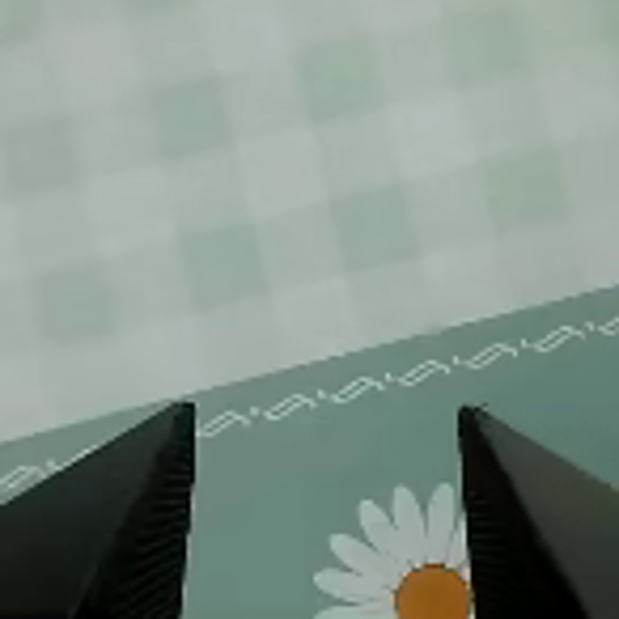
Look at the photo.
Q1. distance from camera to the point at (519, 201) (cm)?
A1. About 51.0 centimeters

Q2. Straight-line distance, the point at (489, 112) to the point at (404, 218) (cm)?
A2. About 6.9 centimeters

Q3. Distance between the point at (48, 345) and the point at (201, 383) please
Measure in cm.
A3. About 7.9 centimeters

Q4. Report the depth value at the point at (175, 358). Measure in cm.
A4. About 51.3 centimeters

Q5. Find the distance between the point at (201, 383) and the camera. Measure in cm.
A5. About 51.2 centimeters

